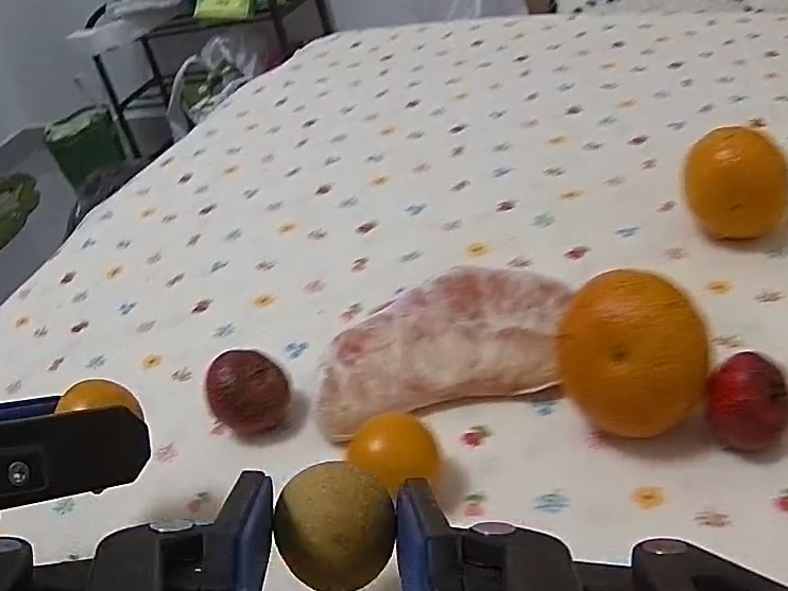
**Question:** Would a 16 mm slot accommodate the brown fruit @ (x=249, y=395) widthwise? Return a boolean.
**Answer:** false

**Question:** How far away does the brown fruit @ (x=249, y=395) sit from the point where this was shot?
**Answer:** approx. 233 mm

